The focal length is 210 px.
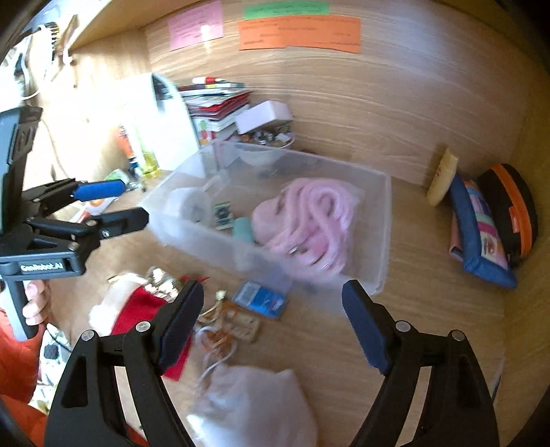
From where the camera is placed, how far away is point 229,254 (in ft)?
0.630

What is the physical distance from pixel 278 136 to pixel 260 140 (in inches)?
1.29

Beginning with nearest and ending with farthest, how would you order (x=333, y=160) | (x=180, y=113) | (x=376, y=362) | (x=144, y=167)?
(x=376, y=362), (x=333, y=160), (x=180, y=113), (x=144, y=167)

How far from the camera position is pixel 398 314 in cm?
18.4

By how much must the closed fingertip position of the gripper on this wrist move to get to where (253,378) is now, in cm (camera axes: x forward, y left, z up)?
(0.8, 1.6, -8.2)

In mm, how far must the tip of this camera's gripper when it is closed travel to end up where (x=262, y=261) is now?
44

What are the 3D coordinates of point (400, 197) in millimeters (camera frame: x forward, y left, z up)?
(305, -214, 52)

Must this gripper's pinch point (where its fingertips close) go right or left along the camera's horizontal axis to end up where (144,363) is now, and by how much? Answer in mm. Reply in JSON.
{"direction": "left", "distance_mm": 43}

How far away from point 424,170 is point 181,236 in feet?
1.299

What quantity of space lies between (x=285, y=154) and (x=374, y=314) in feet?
0.769

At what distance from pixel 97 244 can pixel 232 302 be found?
145mm

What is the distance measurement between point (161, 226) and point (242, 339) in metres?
0.150

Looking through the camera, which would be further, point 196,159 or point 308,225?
point 196,159

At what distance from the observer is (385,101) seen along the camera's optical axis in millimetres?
254

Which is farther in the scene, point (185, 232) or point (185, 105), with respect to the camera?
point (185, 105)

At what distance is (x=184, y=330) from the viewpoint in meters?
0.076

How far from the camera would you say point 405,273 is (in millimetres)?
215

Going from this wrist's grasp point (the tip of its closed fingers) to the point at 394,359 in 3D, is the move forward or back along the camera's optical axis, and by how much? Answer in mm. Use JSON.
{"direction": "back", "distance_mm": 75}

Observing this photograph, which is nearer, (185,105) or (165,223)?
(165,223)

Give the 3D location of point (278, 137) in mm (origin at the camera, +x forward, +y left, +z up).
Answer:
(324, -11, 148)

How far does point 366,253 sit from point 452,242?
0.146 m

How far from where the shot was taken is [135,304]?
150mm

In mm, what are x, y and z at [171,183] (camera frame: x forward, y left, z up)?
(244, 127, 57)

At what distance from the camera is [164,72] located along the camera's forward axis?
0.352 metres

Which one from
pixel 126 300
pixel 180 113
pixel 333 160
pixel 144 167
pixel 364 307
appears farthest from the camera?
pixel 144 167

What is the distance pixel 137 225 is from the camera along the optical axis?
0.137 metres

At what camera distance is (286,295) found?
0.211m
